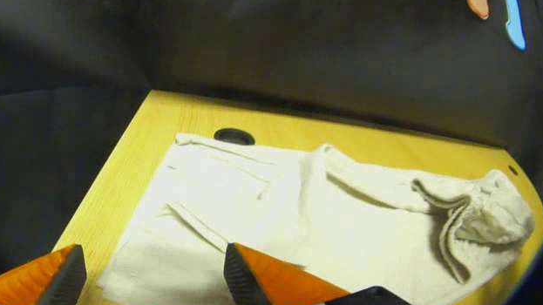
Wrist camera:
What's the depth to the trousers at pixel x=298, y=220? Answer: 0.255 metres
How much distance separates the camera from the spot at x=291, y=184? Answer: 0.295 metres
Between the spot at x=334, y=75 and the spot at x=354, y=221, which is nearer the lens? Answer: the spot at x=354, y=221
I need the depth offset of the spot at x=372, y=27 relative to the spot at x=194, y=186, please. Answer: 0.116 metres
If I'm looking through this camera, how far away is the spot at x=124, y=151? Answer: 0.287 metres
What's the distance from my viewpoint to the spot at x=106, y=169? Answer: 0.251 metres
